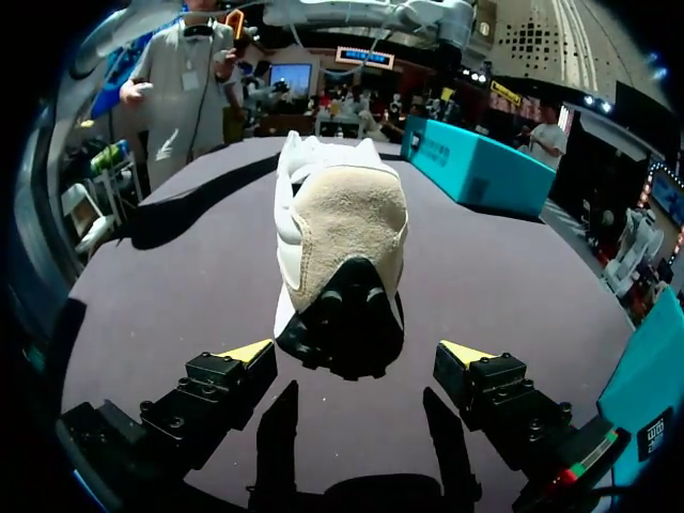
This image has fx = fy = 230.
Looking at this photo, what's the depth of point (468, 144)? It's about 0.337 metres away.
Which of these two is further from the camera: point (222, 298), point (368, 252)? That's point (222, 298).
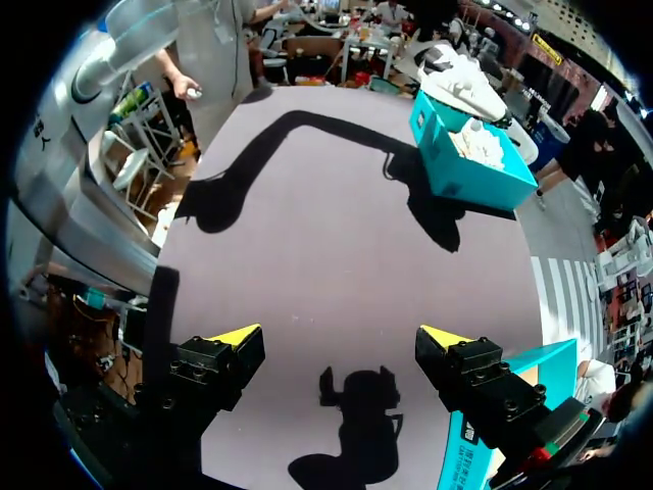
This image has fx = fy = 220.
Looking at this photo, what's the depth of point (392, 370)? It's about 0.326 metres away.
Which of these two is further from the camera: point (222, 137), point (166, 195)? That's point (166, 195).
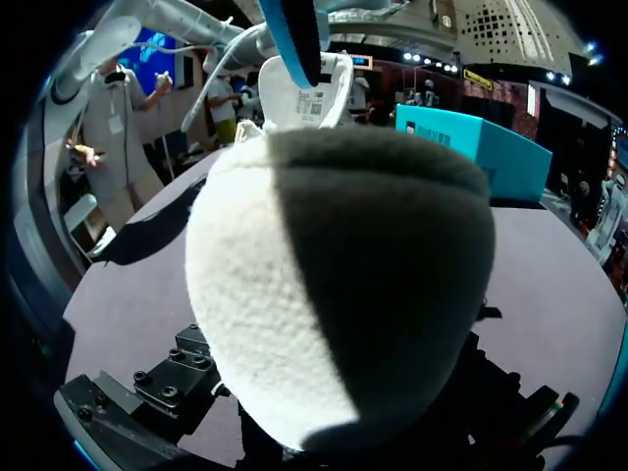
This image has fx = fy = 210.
Looking at this photo, what's the depth of point (480, 112)? It's about 3.208 metres away.
Which of these two is further from the camera: point (469, 173), point (460, 148)? That's point (460, 148).
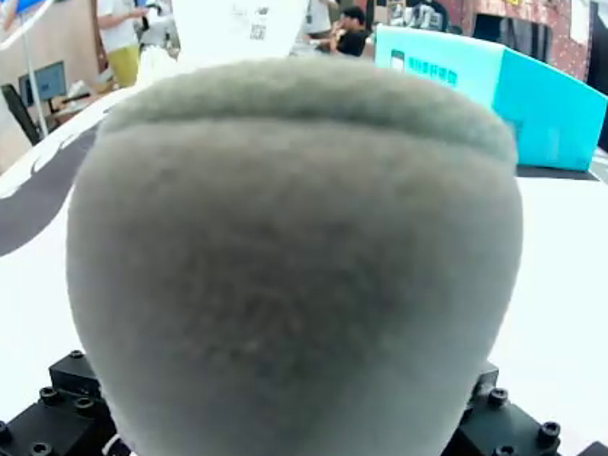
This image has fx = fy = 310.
Looking at this photo, what's the depth of point (502, 82)? It's about 0.253 metres away.
Which of these two is further from the camera: point (435, 15), point (493, 99)? That's point (435, 15).
